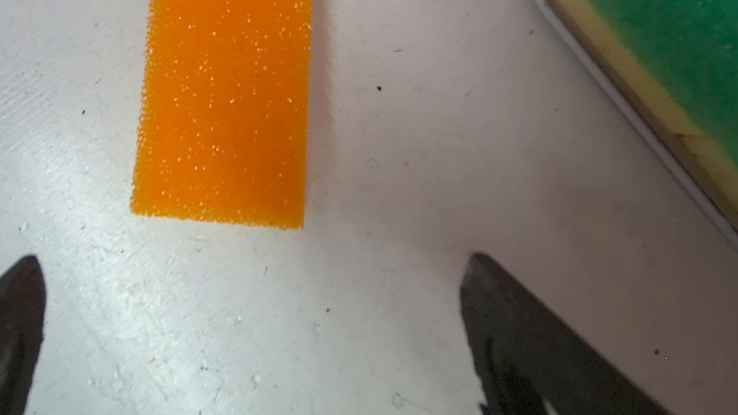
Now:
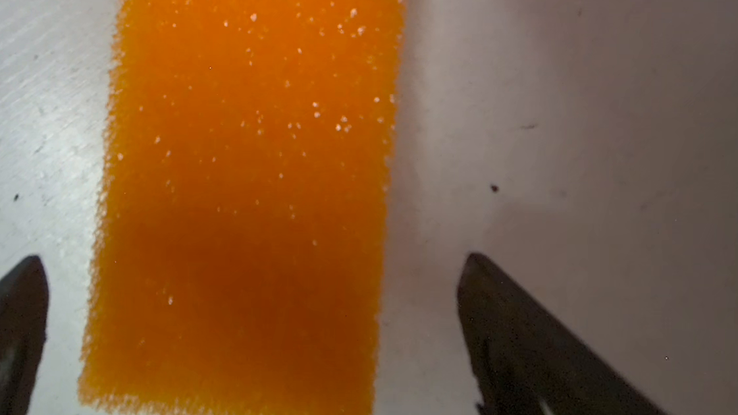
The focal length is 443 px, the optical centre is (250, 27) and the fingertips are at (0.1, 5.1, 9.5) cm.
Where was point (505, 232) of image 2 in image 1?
[387, 115]
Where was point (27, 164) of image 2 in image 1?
[91, 91]
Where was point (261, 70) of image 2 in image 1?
[234, 14]
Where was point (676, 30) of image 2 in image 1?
out of view
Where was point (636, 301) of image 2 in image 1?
[467, 152]
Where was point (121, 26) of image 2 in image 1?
out of view
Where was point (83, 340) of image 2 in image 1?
[133, 177]
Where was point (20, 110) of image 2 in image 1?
[86, 58]
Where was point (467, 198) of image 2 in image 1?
[364, 95]
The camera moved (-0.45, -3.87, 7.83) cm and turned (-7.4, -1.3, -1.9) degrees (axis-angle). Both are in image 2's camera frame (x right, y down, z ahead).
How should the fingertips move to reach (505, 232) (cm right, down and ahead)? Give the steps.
In image 1: (387, 115)
Lens distortion: small
With the camera's turn undone = (387, 115) rotated by (7.4, 1.3, 1.9) degrees = (394, 62)
Disparity in y = 62 - 232 = -170 px
Pixels from centre = 62 - 27 = 35 px
Depth = (focal length × move down - pixels from centre × move ahead) / disparity = (443 × (-3.87) - 35 × 7.83) / (-170) = (-1714.41 - 274.05) / (-170) = -1988.46 / (-170) = 11.7 cm
Right of the camera ≈ 6.8 cm
Down from the camera ≈ 5.0 cm
From the fingertips = (right, down, depth) - fingertips = (6.8, 5.0, 11.7) - (0.1, 5.1, 9.5) = (6.7, -0.1, 2.2) cm
If I closed now, would that point be between the fingertips? no
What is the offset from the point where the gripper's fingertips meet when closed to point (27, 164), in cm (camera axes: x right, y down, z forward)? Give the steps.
In image 1: (91, 91)
Lens distortion: small
With the camera's turn undone = (91, 91) rotated by (7.4, 1.3, 1.9) degrees = (103, 28)
Disparity in y = 28 - 164 = -136 px
Pixels from centre = 28 - 27 = 1 px
Depth = (focal length × move down - pixels from centre × move ahead) / disparity = (443 × (-3.87) - 1 × 7.83) / (-136) = (-1714.41 - 7.83) / (-136) = -1722.24 / (-136) = 12.7 cm
Right of the camera ≈ -6.3 cm
Down from the camera ≈ 3.6 cm
From the fingertips = (right, down, depth) - fingertips = (-6.3, 3.6, 12.7) - (0.1, 5.1, 9.5) = (-6.4, -1.5, 3.2) cm
If I closed now, would that point be between the fingertips? no
